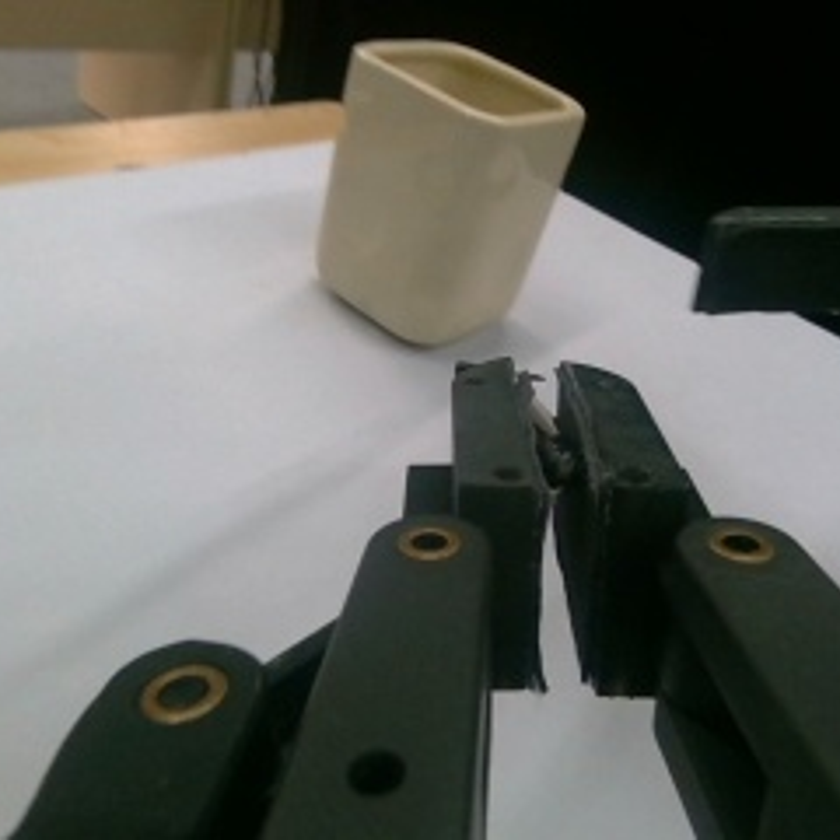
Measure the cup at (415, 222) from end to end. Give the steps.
Real size ≈ 13.1 cm
Edges: (379, 318), (481, 54)
Apparent size = sqrt((481 - 379)^2 + (318 - 54)^2) = 283 px
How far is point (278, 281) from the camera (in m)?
0.357
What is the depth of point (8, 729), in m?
0.174
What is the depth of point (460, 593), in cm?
6.7
